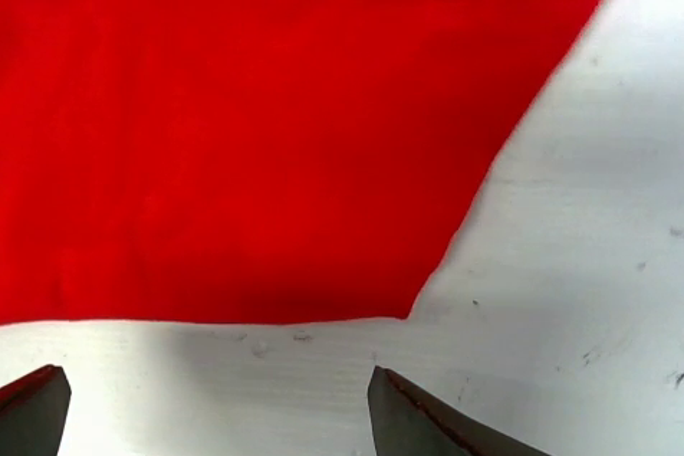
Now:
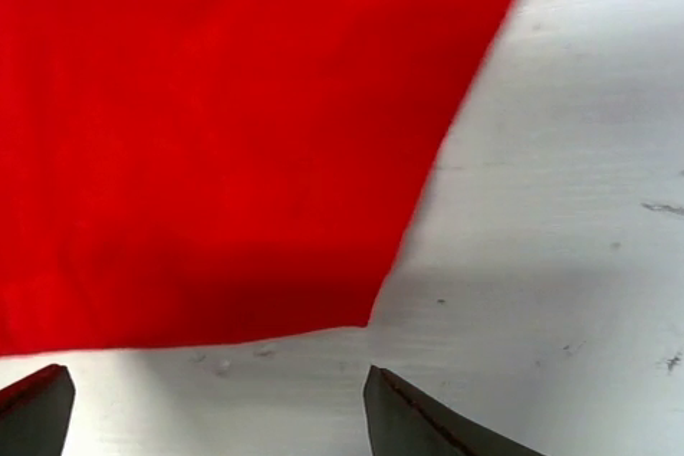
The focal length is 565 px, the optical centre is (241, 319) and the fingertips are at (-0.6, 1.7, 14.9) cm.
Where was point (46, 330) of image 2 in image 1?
[96, 298]
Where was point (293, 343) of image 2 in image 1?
[331, 330]
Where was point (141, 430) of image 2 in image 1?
[167, 403]
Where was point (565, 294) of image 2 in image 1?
[589, 307]
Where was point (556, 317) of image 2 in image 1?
[579, 328]
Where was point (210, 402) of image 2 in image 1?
[240, 381]
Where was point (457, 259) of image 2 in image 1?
[496, 266]
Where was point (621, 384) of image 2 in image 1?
[632, 393]
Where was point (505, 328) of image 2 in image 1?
[531, 334]
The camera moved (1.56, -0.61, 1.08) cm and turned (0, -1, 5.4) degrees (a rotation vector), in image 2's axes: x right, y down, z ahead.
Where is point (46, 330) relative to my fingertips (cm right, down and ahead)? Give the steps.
Match in image 1: (96, 298)
Lens distortion: small
With the camera's turn undone = (96, 298) rotated by (0, 1, -5.4) degrees = (105, 311)
Parallax in x = 105 - 46 = 59 px
Pixels from centre = 105 - 241 = -136 px
Depth = (focal length × move right - pixels from centre × move ahead) / parallax = (565 × 1.56 - (-136) × 1.08) / 59 = (881.4 - (-146.88)) / 59 = 1028.28 / 59 = 17.4 cm
Right of the camera = (x - centre x) × depth / focal length = (46 - 241) × 17.4 / 565 = -6.0 cm
Down from the camera = (y - centre y) × depth / focal length = (330 - 319) × 17.4 / 565 = 0.3 cm
Offset = (right, down, depth) - fingertips = (-6.0, 0.3, 17.4) - (-0.6, 1.7, 14.9) = (-5.4, -1.4, 2.5) cm
Between the fingers? no
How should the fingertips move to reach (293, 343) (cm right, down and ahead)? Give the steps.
Match in image 1: (331, 330)
Lens distortion: small
With the camera's turn undone = (331, 330) rotated by (0, 1, -5.4) degrees = (342, 321)
Parallax in x = 342 - 293 = 49 px
Pixels from centre = 342 - 241 = 101 px
Depth = (focal length × move right - pixels from centre × move ahead) / parallax = (565 × 1.56 - 101 × 1.08) / 49 = (881.4 - 109.08) / 49 = 772.32 / 49 = 15.8 cm
Right of the camera = (x - centre x) × depth / focal length = (293 - 241) × 15.8 / 565 = 1.5 cm
Down from the camera = (y - centre y) × depth / focal length = (343 - 319) × 15.8 / 565 = 0.7 cm
Offset = (right, down, depth) - fingertips = (1.5, 0.7, 15.8) - (-0.6, 1.7, 14.9) = (2.1, -1.0, 0.9) cm
Between the fingers? maybe
